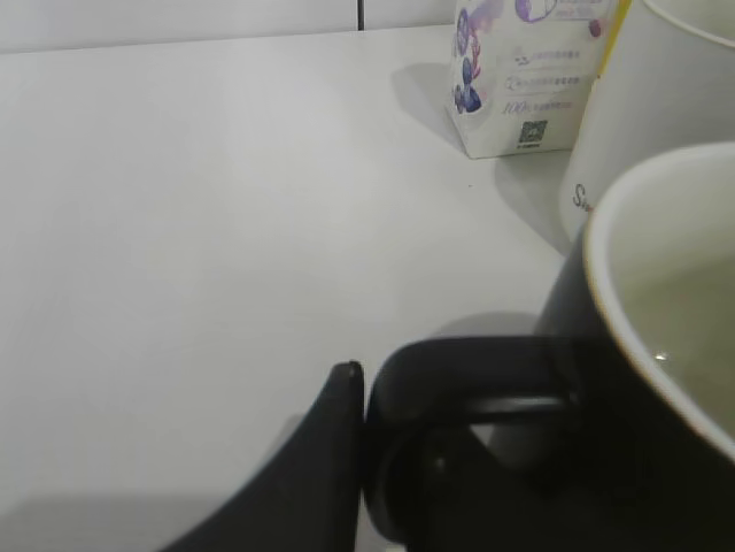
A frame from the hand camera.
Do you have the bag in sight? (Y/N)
N
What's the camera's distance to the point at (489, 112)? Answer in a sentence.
I'd say 9.6 inches.
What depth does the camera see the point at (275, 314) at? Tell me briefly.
7.5 inches, roughly.
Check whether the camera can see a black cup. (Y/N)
Y
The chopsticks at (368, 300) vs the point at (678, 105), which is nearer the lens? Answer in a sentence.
I can't find the chopsticks in this picture.
